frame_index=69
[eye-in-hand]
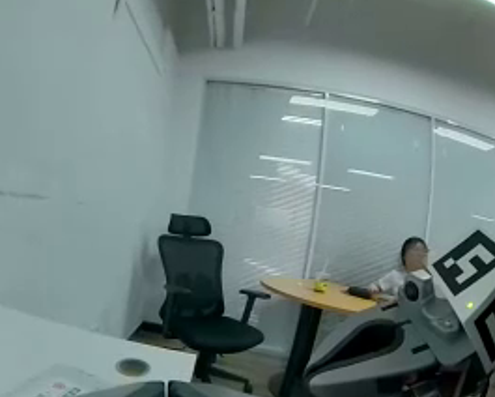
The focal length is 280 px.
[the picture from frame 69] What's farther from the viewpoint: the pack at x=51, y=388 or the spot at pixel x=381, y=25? Of the pack at x=51, y=388 and the spot at pixel x=381, y=25, the one with the larger depth is the spot at pixel x=381, y=25.
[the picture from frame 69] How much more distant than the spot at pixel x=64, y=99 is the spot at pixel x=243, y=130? The depth gap between the spot at pixel x=64, y=99 and the farther spot at pixel x=243, y=130 is 1.9 m.
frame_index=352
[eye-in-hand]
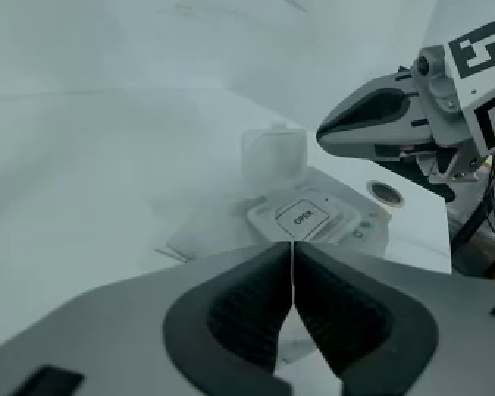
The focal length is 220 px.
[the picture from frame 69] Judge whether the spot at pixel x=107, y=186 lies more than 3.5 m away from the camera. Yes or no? no
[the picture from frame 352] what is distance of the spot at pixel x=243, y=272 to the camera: Along the camera's viewing axis, the spot at pixel x=243, y=272 is 0.1 m out.
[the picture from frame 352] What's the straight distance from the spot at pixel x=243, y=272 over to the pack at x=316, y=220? The distance of the spot at pixel x=243, y=272 from the pack at x=316, y=220 is about 0.1 m.
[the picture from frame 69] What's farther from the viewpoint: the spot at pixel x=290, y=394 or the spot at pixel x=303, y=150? Checking the spot at pixel x=290, y=394 against the spot at pixel x=303, y=150, the farther from the camera turns out to be the spot at pixel x=303, y=150.
